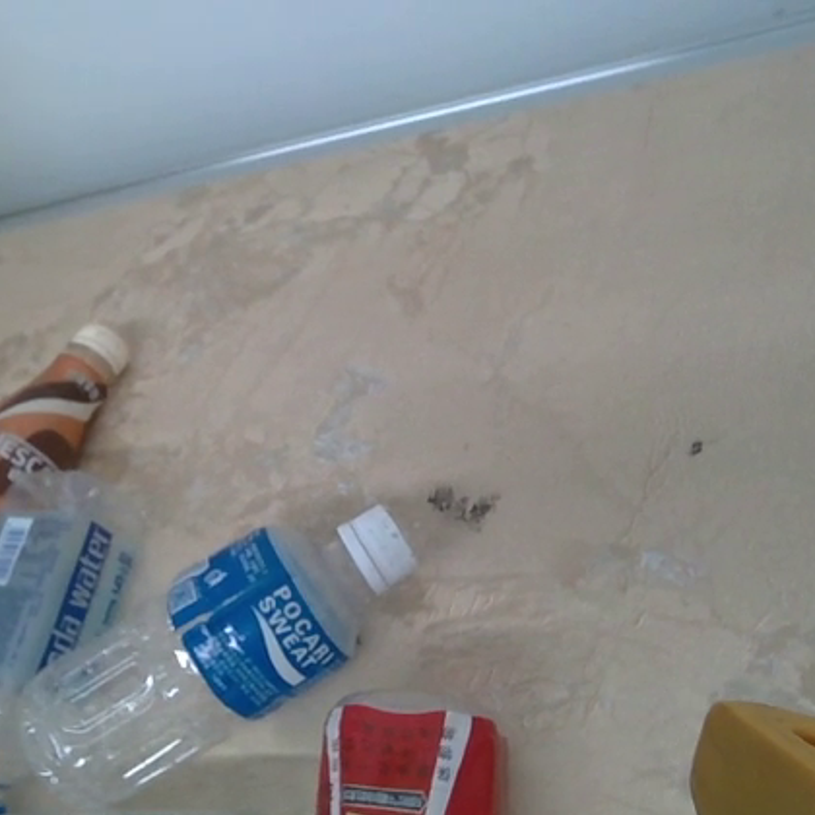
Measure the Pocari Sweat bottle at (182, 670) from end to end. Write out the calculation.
True size: about 16.0 cm
Edge pixels: (33, 767), (400, 530)
Apparent size = sqrt((400 - 33)^2 + (767 - 530)^2) = 437 px
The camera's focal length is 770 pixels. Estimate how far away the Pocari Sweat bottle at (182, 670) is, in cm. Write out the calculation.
Depth = focal length * true size / apparent size = 770 * 16.0 / 437 = 28.2 cm
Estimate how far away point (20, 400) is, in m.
0.400
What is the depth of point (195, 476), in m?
0.399
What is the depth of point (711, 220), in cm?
37.3
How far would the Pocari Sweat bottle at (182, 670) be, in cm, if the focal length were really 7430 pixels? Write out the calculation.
Depth = focal length * true size / apparent size = 7430 * 16.0 / 437 = 272.0 cm
